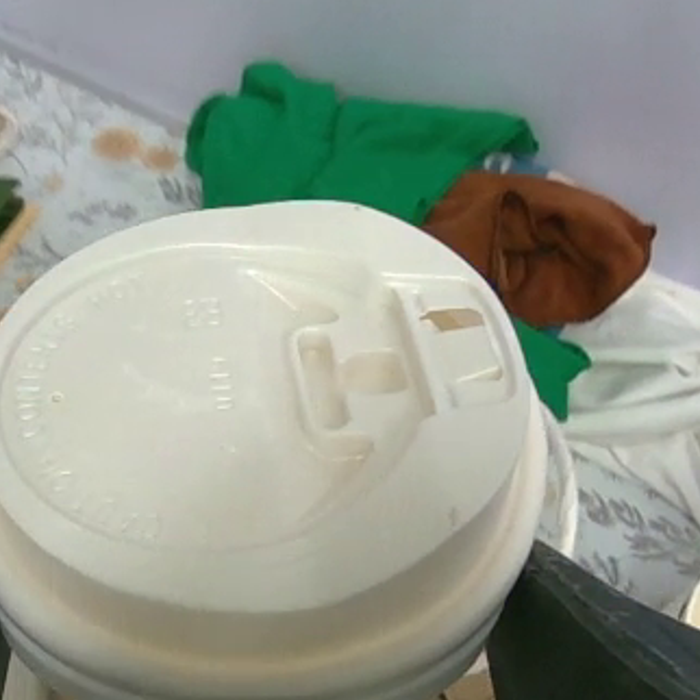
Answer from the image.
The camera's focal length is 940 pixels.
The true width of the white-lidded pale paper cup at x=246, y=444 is 8.1 centimetres.
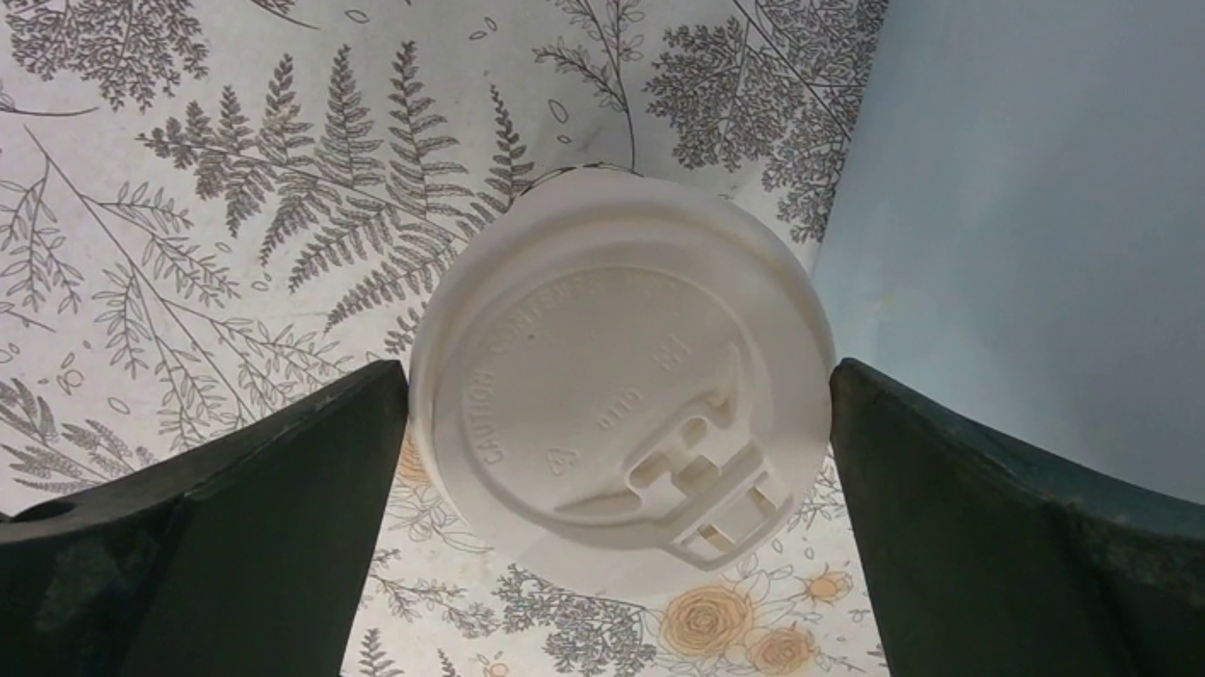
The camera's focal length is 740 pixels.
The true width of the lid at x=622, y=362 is 8.6 centimetres.
